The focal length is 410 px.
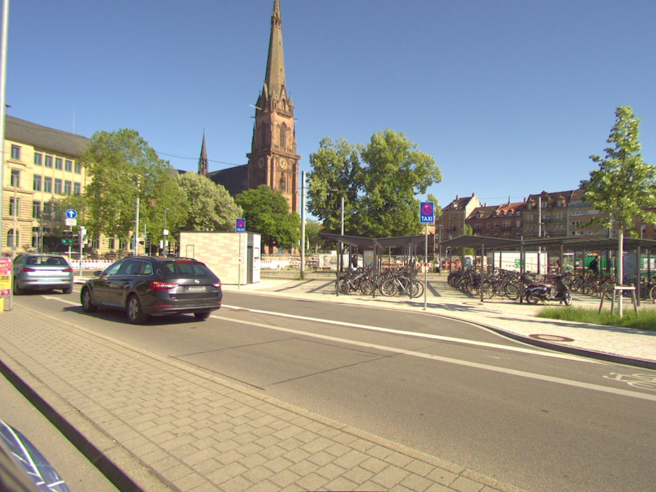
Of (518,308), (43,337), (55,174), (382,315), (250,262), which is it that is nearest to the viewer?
(43,337)

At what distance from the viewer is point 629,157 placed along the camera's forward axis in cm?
1084

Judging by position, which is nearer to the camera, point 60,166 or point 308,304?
point 308,304

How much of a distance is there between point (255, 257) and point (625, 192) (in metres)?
18.5

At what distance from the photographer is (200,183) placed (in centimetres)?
7501

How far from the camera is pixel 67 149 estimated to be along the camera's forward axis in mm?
78530

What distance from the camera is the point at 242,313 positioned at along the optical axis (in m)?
12.0

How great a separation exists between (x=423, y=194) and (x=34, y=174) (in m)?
64.3

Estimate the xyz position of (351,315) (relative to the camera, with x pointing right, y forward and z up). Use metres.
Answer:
(0.66, 11.45, -1.88)

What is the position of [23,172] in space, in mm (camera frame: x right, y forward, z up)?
(-49091, 68583, 11595)

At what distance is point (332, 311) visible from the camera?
1213 centimetres

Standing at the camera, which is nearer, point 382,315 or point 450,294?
point 382,315

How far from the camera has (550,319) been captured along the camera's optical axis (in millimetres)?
11210

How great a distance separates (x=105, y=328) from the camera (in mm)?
8610

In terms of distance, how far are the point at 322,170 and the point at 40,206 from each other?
49.0 meters

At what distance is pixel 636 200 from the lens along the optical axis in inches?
409

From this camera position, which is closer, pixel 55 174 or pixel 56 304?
pixel 56 304

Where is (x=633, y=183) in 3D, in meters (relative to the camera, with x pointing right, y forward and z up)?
(8.28, 10.69, 1.65)

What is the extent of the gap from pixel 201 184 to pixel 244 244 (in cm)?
5527

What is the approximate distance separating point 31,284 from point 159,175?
52915 mm

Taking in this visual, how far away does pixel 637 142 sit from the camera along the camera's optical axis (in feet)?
36.0

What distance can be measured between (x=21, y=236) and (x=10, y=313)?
72.2 meters

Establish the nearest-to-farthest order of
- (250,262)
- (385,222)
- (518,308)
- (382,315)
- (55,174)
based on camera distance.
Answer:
1. (382,315)
2. (518,308)
3. (250,262)
4. (385,222)
5. (55,174)
